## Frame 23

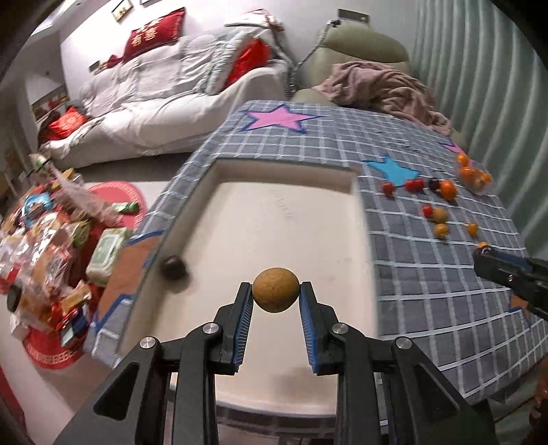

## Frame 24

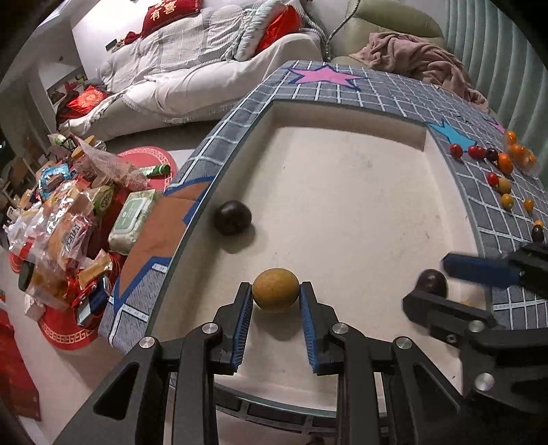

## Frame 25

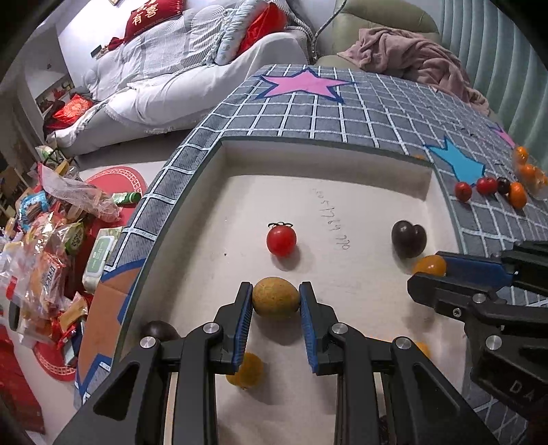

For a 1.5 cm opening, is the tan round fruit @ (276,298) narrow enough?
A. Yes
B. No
B.
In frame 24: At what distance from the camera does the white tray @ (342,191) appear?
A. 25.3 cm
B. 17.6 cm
B.
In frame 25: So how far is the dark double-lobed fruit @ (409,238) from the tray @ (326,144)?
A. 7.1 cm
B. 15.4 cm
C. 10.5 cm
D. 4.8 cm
C.
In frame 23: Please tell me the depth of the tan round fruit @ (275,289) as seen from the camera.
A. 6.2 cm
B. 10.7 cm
B.
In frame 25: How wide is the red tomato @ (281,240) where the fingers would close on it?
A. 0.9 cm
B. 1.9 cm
B.
